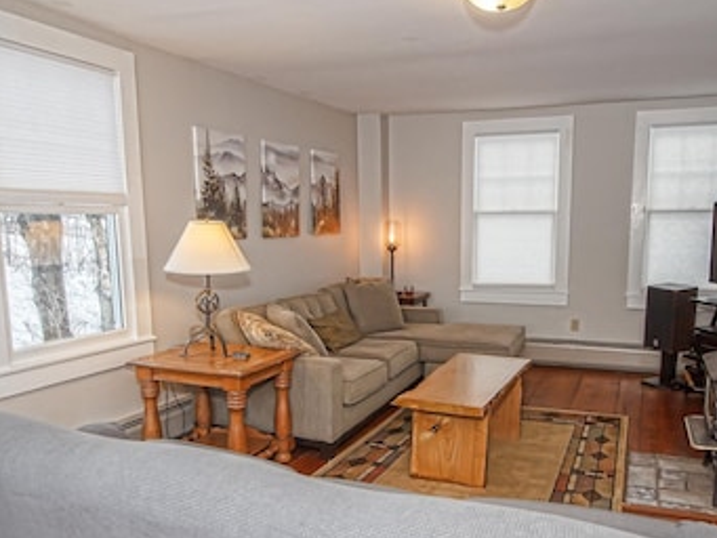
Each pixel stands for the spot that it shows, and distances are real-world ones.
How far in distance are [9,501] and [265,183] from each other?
12.3 feet

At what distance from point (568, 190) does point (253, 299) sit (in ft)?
9.85

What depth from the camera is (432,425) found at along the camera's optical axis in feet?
11.0

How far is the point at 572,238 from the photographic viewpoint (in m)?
5.92

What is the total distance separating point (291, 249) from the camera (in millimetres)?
5389

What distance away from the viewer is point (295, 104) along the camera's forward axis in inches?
214

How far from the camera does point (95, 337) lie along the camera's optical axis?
3.59 m

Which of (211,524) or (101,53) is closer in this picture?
(211,524)

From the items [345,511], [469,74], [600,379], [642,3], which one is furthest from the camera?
[600,379]

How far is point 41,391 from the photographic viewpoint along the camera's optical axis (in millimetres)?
3255

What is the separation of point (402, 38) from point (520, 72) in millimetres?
1172

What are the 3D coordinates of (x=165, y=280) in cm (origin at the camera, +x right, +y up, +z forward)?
(-116, -8, 405)

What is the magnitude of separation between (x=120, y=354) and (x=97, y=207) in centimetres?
80

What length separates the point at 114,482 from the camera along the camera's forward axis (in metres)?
1.30

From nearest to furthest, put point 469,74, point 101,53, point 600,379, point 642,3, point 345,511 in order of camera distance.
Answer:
point 345,511
point 642,3
point 101,53
point 469,74
point 600,379

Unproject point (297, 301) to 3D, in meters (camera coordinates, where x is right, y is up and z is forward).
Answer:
(-0.45, -0.26, 4.94)

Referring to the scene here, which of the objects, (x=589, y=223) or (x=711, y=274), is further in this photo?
(x=589, y=223)

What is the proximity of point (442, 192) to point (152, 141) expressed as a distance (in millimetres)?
3168

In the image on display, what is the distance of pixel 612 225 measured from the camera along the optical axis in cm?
576

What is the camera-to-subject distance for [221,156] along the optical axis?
14.8ft

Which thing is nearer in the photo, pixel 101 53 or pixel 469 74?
pixel 101 53

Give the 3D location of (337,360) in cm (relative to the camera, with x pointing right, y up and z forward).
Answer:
(-12, -56, 393)

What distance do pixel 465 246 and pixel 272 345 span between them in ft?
9.97
